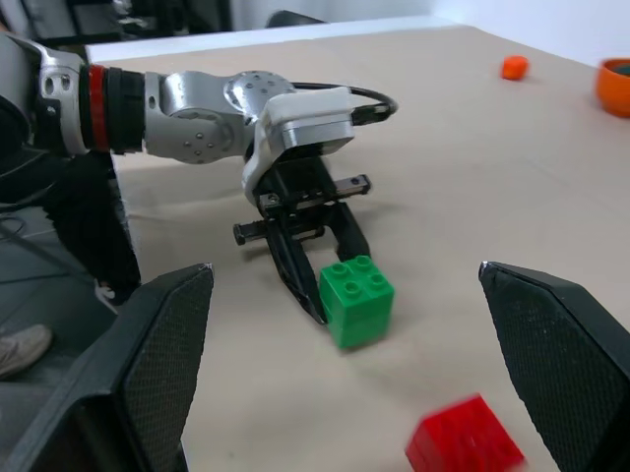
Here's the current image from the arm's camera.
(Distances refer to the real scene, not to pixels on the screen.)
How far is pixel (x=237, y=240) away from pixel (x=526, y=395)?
21.4 cm.
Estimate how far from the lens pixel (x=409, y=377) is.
20.6 cm.
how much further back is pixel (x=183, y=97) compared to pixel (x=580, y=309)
18.9 cm.
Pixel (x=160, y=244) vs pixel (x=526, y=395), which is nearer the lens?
Pixel (x=526, y=395).
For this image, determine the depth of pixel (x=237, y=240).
27.0 cm.
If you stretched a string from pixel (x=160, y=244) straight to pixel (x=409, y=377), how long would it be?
19.7 cm.
